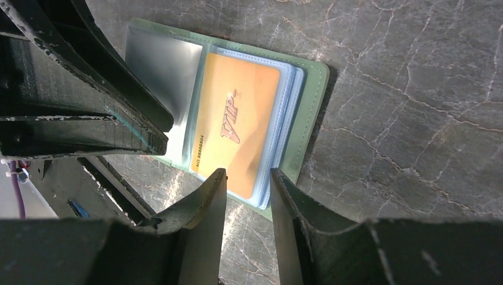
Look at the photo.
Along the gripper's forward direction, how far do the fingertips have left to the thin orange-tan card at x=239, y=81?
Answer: 2.0 inches.
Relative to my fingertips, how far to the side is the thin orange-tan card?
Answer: 0.2 inches left.
